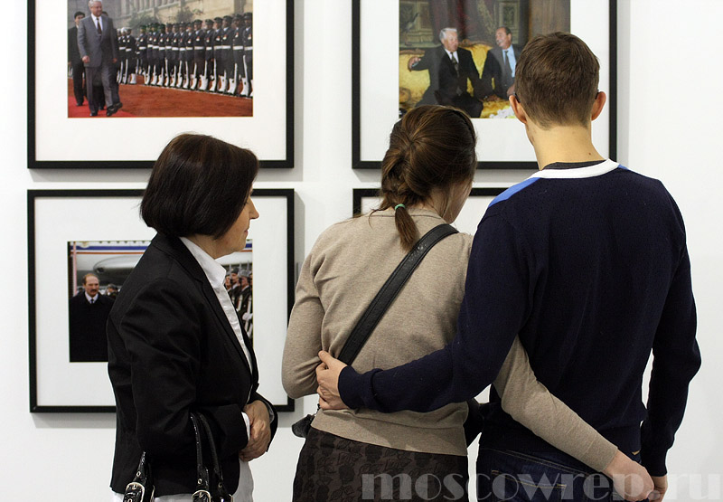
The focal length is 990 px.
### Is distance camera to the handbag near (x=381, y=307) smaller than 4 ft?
No

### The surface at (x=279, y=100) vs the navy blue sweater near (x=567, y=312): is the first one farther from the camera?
Yes

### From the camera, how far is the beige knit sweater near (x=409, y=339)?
About 7.3 ft

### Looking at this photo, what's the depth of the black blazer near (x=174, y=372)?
About 6.9 ft

